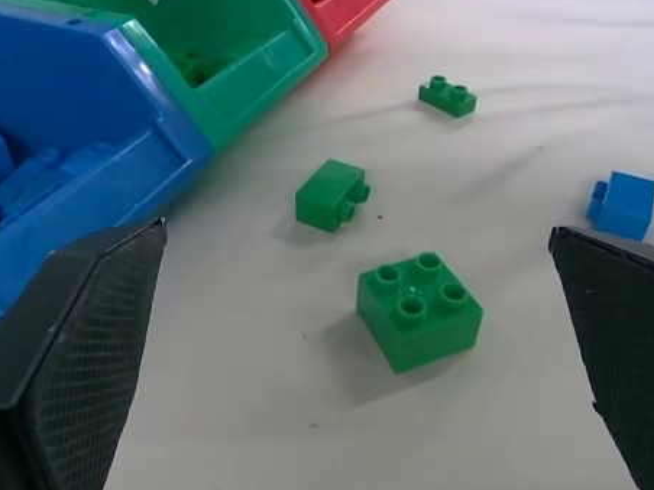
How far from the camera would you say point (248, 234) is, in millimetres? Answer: 244 millimetres from the camera.
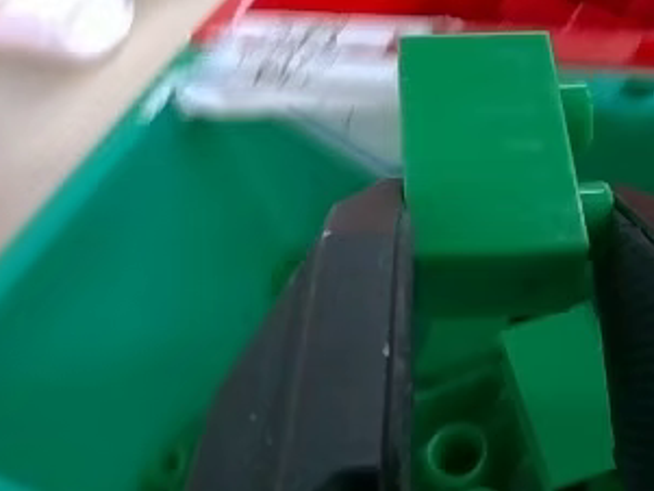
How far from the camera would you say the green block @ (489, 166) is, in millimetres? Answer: 92 millimetres from the camera.
